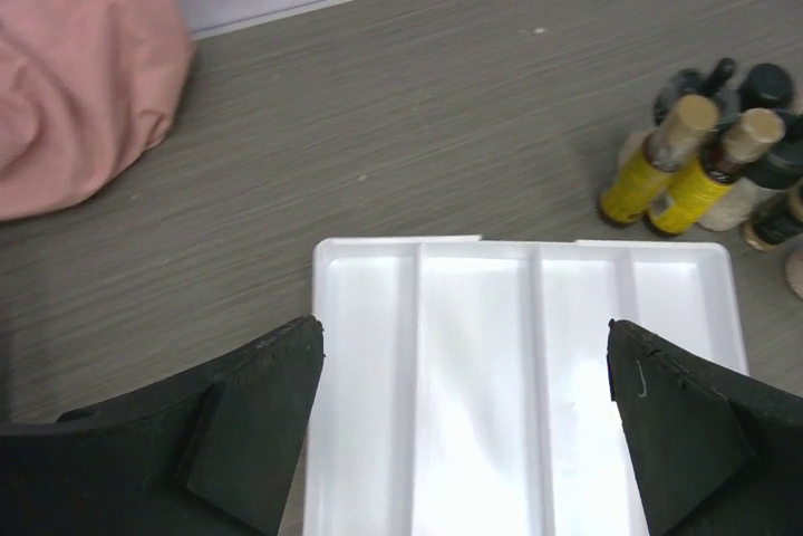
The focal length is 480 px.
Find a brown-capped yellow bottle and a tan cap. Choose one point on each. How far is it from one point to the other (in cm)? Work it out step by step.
Brown-capped yellow bottle: at (671, 144), depth ≈ 34.2 cm
Tan cap: at (756, 133), depth ≈ 32.2 cm
Difference in the image plane ≈ 4.9 cm
Depth difference = 34.2 - 32.2 = 2.0 cm
Total distance = √(difference in the image plane² + depth difference²) = √(4.9² + 2.0²) = 5.3 cm
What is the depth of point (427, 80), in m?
0.496
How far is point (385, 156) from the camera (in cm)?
46.4
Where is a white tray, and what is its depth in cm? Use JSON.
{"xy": [467, 443], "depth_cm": 38.3}
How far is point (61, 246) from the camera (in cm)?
41.1
